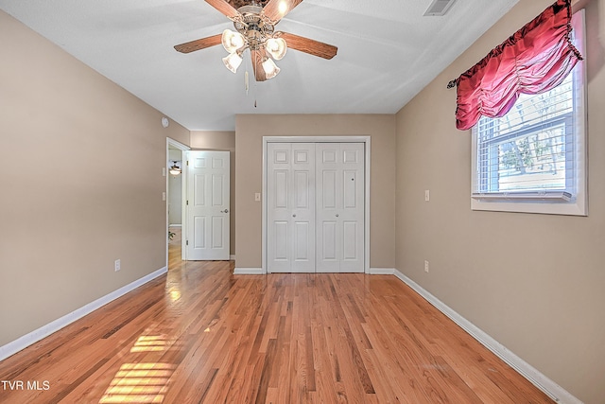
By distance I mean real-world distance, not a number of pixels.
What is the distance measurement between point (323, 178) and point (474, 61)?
2.40 metres

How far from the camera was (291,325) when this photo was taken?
2.40 metres

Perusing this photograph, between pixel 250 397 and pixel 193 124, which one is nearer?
pixel 250 397

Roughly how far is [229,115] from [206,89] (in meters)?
1.02

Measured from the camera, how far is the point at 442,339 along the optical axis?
2.18 m

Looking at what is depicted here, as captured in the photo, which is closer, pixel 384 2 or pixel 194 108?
pixel 384 2

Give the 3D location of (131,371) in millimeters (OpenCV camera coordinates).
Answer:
(-1113, 1104, 1770)

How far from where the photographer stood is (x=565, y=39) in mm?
1390

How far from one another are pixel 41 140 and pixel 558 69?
355 cm

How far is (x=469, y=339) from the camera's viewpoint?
2180mm

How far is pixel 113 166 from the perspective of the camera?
121 inches

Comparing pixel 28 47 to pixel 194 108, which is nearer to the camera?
pixel 28 47

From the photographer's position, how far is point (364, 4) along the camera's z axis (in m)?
1.82

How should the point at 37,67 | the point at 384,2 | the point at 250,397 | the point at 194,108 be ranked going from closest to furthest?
the point at 250,397, the point at 384,2, the point at 37,67, the point at 194,108

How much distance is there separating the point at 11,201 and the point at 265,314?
218cm

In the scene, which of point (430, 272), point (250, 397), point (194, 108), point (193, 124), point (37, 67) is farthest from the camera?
point (193, 124)

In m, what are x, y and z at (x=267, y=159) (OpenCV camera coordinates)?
(-0.55, -0.66, 4.21)

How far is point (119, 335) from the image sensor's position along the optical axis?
2250mm

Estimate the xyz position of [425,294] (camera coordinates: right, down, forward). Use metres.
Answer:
(1.39, 1.05, 3.06)

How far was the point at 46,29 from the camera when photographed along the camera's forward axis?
6.87ft

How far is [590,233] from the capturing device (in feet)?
4.43

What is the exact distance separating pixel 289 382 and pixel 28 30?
3.17 metres

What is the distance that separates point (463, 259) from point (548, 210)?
95 cm
